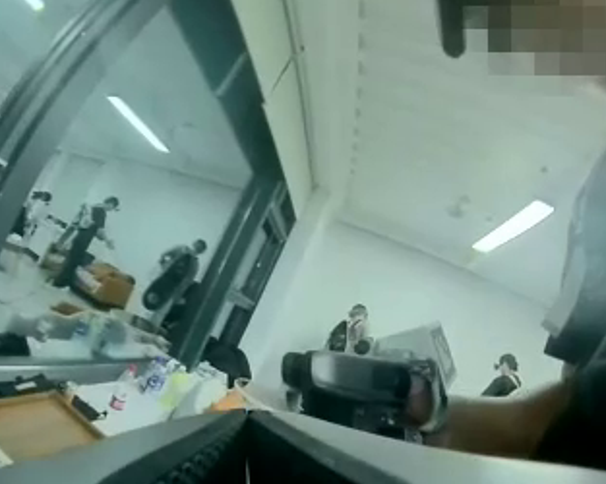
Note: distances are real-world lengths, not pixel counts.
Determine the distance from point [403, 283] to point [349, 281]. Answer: 2.3 feet
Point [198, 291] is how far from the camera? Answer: 6.7 feet
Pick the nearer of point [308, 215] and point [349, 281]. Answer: point [308, 215]
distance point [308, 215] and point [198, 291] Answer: 5.2 feet
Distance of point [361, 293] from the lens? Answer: 12.0 feet
